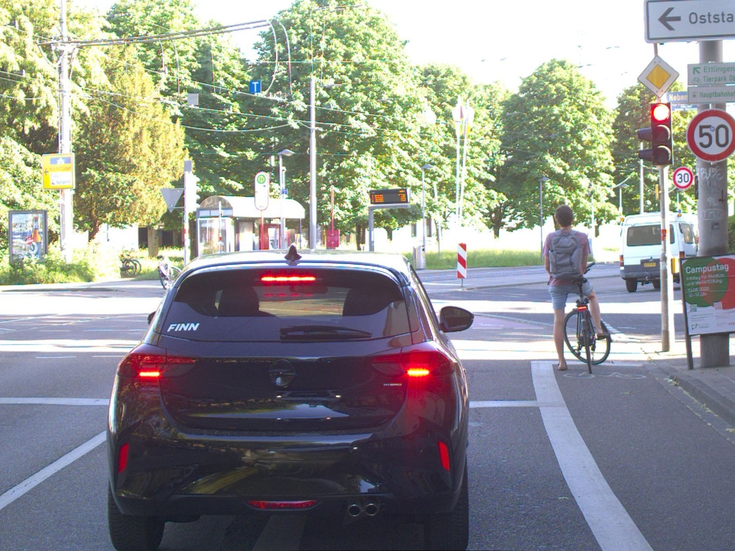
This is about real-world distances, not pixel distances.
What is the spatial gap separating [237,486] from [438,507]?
89 centimetres

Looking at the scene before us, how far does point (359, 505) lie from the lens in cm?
701

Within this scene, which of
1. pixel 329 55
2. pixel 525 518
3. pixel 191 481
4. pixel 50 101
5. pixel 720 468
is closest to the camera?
pixel 191 481

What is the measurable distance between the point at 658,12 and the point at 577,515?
9890 mm

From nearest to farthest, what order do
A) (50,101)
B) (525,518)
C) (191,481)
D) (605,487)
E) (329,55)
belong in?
(191,481)
(525,518)
(605,487)
(50,101)
(329,55)

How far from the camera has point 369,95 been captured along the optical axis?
241ft

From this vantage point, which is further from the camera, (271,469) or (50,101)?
(50,101)

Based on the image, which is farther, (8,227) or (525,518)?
(8,227)

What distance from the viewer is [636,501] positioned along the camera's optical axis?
9.15m

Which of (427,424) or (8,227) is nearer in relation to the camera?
(427,424)

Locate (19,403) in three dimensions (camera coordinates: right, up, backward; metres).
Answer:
(-3.13, -1.15, -14.21)

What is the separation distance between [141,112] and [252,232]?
6.62m

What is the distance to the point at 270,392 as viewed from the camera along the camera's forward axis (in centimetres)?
697

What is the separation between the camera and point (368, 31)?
246ft

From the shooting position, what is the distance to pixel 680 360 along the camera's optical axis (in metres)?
19.5

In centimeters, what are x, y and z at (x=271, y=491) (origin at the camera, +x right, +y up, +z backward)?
(-42, -94, -687)

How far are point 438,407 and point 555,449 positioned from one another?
451cm

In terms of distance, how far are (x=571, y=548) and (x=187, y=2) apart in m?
70.9

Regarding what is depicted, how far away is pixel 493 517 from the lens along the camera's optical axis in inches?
340

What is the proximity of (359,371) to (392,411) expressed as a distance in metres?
0.23

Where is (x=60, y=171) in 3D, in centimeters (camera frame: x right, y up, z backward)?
(-1096, 369, -5627)

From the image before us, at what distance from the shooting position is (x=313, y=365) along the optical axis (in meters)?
6.97

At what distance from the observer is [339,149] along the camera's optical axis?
75197 mm
